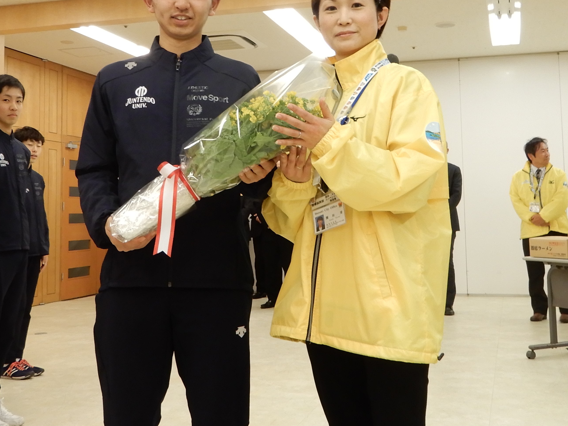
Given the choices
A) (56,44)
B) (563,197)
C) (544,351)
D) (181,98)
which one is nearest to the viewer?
(181,98)

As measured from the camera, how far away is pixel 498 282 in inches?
385

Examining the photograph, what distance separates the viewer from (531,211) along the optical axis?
290 inches

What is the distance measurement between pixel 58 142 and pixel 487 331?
21.3 feet

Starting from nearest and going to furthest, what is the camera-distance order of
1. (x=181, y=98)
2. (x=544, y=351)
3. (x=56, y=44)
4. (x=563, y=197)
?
(x=181, y=98) → (x=544, y=351) → (x=563, y=197) → (x=56, y=44)

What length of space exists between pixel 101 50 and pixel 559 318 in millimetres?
6433

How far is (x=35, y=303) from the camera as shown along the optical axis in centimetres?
940

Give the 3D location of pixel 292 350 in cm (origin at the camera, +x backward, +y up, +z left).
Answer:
(-577, -110, -6)

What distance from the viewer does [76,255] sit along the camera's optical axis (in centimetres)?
1040

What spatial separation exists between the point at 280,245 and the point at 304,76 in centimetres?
629

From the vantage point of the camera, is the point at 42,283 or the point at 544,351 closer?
the point at 544,351

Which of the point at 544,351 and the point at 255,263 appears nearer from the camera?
the point at 544,351

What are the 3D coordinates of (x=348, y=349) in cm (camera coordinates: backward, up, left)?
(-155, -29, -14)

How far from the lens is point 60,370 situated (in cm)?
510

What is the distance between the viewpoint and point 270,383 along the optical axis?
460 cm

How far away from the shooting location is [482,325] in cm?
711

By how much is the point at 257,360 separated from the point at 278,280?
9.45ft

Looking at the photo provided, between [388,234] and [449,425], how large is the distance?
241 cm

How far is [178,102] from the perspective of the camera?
5.36 feet

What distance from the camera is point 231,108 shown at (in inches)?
58.1

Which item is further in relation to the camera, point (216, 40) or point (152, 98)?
point (216, 40)

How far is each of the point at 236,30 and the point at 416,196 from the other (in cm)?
699

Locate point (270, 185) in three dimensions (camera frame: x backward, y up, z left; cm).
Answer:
(-166, 7, 3)
